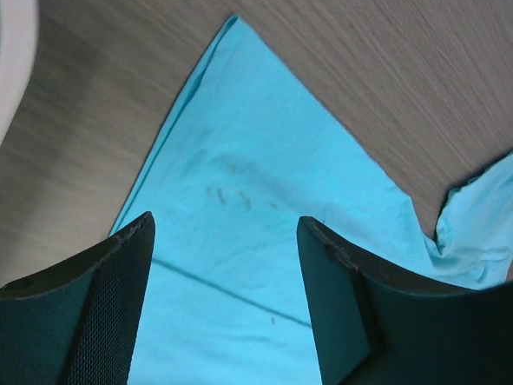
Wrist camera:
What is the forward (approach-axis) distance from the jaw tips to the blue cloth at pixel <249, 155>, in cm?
Around 10.3 cm.
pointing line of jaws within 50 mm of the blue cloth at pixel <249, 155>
No.
